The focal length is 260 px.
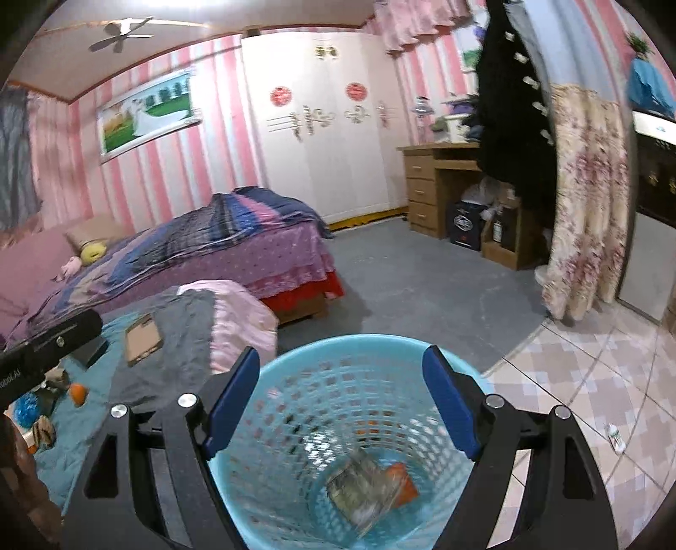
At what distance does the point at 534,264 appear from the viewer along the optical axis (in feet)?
4.067

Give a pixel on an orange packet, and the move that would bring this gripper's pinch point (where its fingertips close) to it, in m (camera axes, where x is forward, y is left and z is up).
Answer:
(403, 482), offset (0.137, -0.086, -0.242)

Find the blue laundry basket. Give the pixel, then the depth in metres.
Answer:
(296, 367), 0.269 metres

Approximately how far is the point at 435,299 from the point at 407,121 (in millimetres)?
2108

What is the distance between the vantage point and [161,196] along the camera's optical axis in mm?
2244

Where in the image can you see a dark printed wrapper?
(363, 487)

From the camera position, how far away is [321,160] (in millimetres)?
2193

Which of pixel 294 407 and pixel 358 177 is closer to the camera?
pixel 294 407

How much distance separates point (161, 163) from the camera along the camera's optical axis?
211.5 cm

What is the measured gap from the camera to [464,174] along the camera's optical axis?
166.8 cm

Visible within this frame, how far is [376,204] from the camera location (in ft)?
8.299

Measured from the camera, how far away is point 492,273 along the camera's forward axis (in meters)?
1.277

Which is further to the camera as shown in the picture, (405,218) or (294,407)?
(405,218)

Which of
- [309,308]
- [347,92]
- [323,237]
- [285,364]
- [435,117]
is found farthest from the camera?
[347,92]

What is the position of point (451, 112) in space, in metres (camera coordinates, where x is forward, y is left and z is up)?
(1.634, -0.892, 1.319)

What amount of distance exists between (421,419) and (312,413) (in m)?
0.132

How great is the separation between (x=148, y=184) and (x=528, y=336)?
10.957 ft

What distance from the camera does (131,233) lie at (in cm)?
221.4

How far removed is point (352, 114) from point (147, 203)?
7.690 feet

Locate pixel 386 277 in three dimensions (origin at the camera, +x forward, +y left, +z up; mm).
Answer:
(1467, -271, 1)
